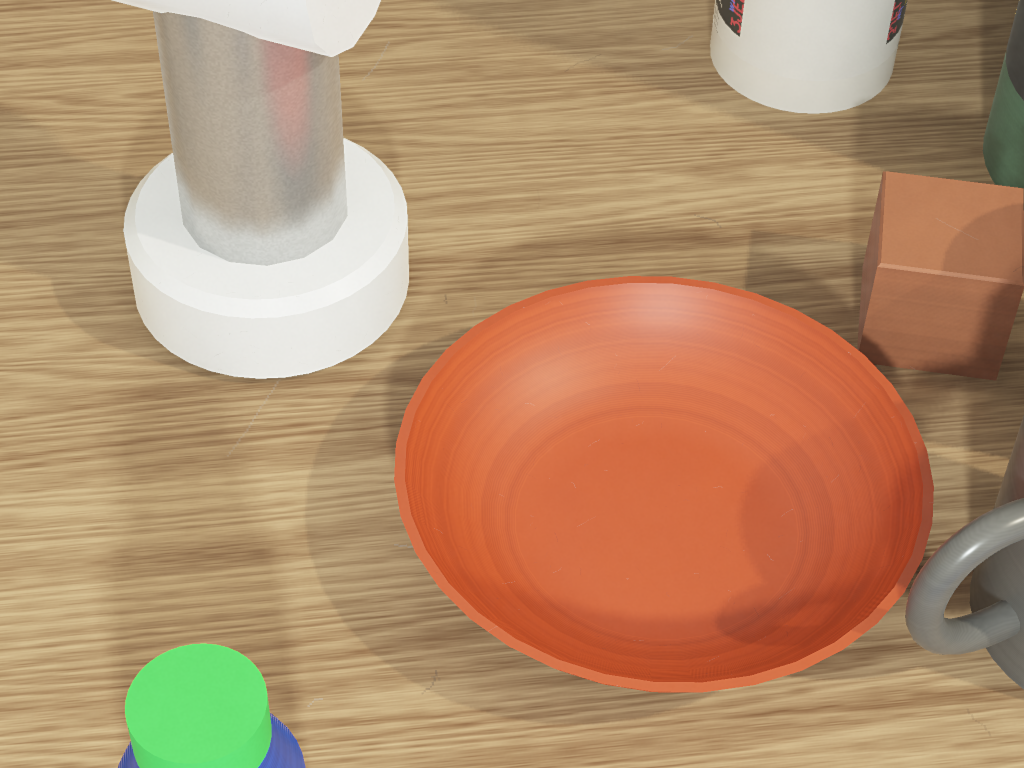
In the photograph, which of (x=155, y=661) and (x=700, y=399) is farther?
(x=700, y=399)

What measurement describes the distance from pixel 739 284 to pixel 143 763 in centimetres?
30.3

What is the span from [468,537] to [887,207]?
6.72 inches

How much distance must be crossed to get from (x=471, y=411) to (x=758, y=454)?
0.290 ft

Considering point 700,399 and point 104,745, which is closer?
point 104,745

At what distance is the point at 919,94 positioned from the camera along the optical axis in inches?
28.26

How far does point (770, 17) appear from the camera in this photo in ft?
2.245

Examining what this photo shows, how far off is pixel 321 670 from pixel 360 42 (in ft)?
0.919

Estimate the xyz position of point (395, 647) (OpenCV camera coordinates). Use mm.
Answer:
(-33, 74, 549)

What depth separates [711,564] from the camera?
56.6 centimetres

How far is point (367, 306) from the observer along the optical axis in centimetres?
60.9

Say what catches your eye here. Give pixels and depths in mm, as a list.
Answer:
- block [942, 275]: 592 mm

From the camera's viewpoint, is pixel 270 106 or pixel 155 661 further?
pixel 270 106

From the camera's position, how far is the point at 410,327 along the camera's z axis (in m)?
0.633

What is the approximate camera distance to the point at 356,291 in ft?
1.968

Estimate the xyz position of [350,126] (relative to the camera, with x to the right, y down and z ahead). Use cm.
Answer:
(-5.8, -9.2, 69.9)

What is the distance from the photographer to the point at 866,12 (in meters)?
0.679

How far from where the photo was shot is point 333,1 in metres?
0.523
